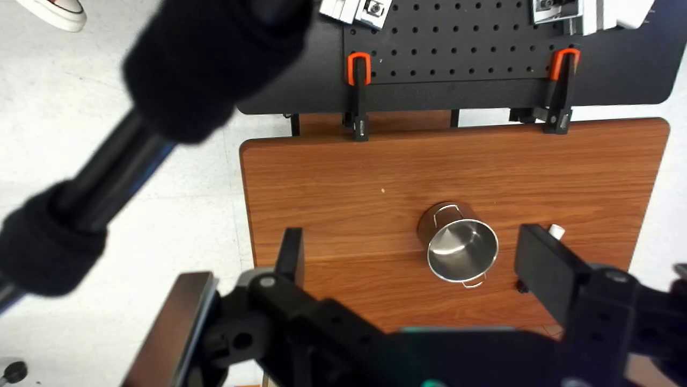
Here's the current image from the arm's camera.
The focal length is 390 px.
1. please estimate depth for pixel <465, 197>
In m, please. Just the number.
0.575
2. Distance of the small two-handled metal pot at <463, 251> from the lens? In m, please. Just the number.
0.592
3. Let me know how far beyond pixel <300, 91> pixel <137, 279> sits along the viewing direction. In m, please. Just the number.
0.984
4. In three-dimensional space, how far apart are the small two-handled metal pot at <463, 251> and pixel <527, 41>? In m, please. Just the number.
0.299
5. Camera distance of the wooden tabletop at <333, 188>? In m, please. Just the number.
0.551
